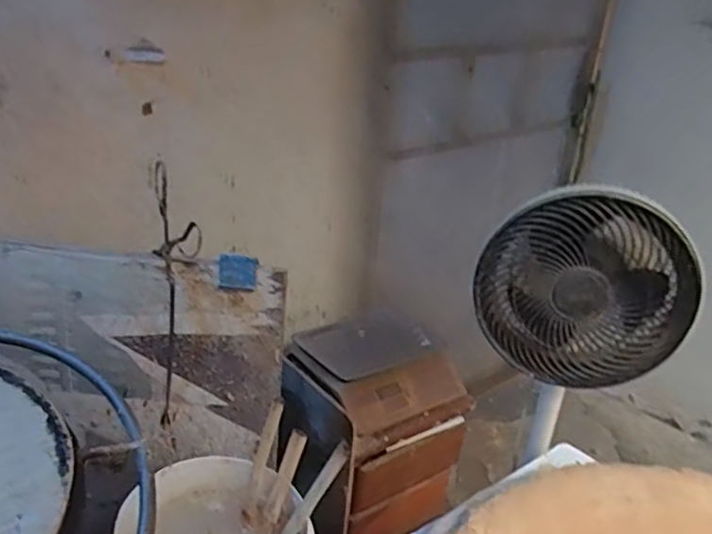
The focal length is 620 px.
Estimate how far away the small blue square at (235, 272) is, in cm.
103.3
